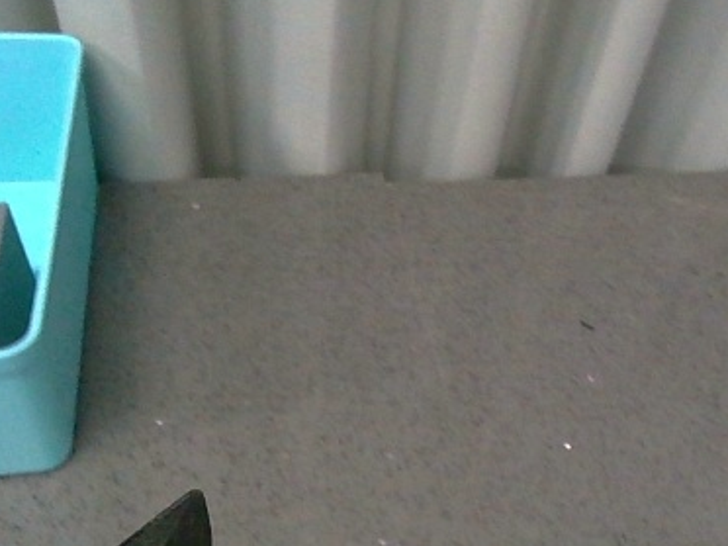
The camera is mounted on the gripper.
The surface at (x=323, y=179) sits 56.5 cm from the camera.
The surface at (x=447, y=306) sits 48.5 cm from the camera.
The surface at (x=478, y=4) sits 49.9 cm from the camera.
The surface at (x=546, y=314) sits 48.5 cm from the camera.
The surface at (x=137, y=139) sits 52.8 cm from the camera.
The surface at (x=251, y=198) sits 54.5 cm from the camera.
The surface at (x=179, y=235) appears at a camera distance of 51.2 cm.
